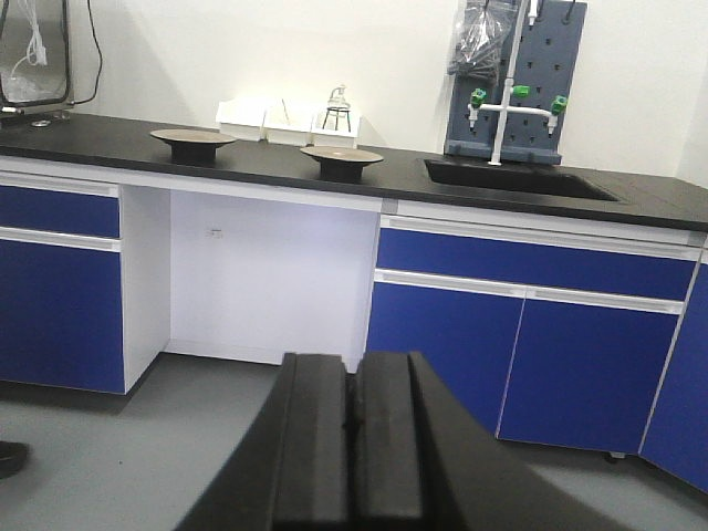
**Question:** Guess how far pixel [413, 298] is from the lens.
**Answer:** Roughly 1.45 m.

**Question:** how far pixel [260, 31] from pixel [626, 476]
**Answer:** Roughly 1.85 m.

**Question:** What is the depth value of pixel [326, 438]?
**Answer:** Roughly 0.09 m.

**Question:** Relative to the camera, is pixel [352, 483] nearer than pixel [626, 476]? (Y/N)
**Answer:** Y.

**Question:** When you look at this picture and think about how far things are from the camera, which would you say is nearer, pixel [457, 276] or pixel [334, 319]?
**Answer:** Pixel [457, 276].

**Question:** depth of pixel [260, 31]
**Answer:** Roughly 1.97 m.

